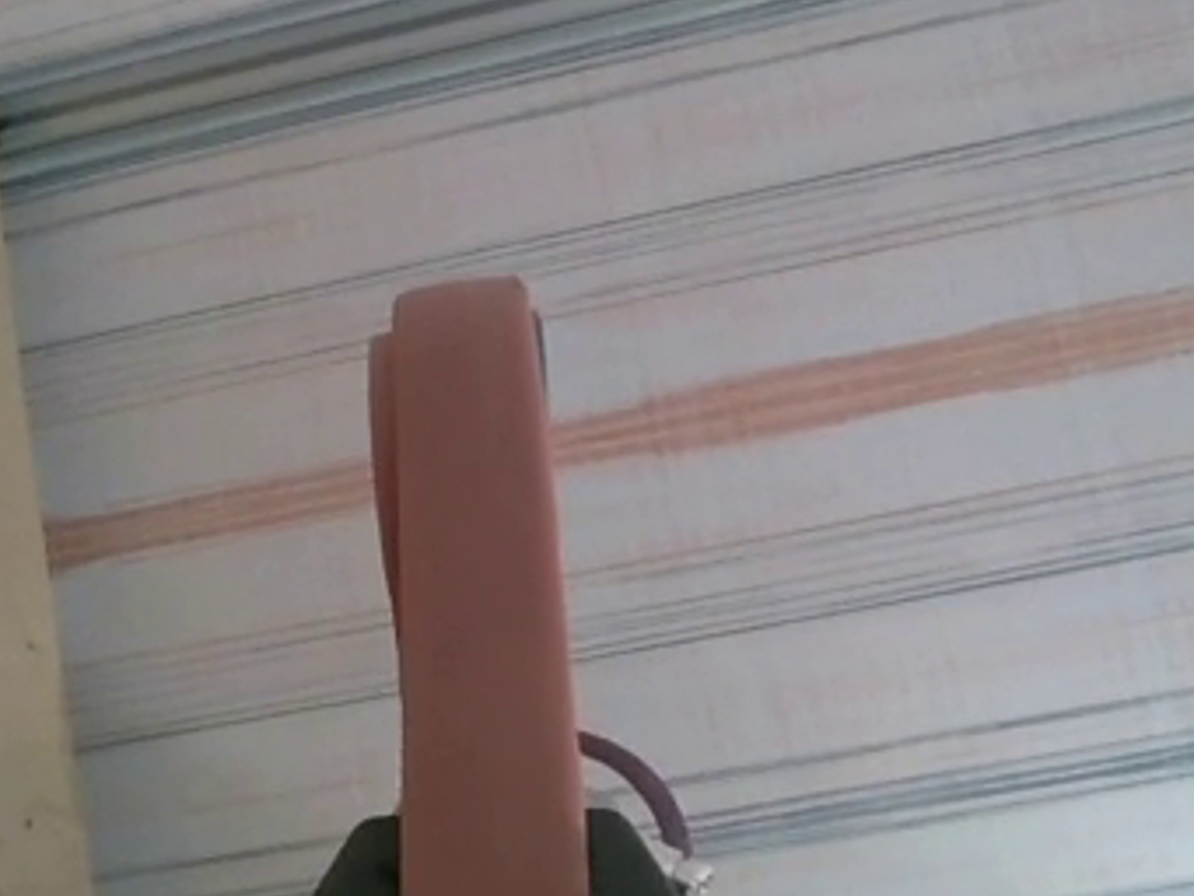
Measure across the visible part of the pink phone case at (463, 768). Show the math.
Physical size ≈ 1.1 cm
Opposite edges: (400, 771), (578, 764)
Apparent size = √((578 − 400)² + (771 − 764)²) = 178 px
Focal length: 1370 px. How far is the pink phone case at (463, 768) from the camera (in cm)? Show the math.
Depth = focal length × physical size ÷ apparent size = 1370 × 1.1 ÷ 178 = 8.5 cm
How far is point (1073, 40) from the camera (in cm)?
76.1
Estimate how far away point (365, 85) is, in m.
0.806
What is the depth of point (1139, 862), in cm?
71.0
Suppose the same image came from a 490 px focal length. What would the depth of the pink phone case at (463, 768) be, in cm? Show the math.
Depth = focal length × physical size ÷ apparent size = 490 × 1.1 ÷ 178 = 3.0 cm
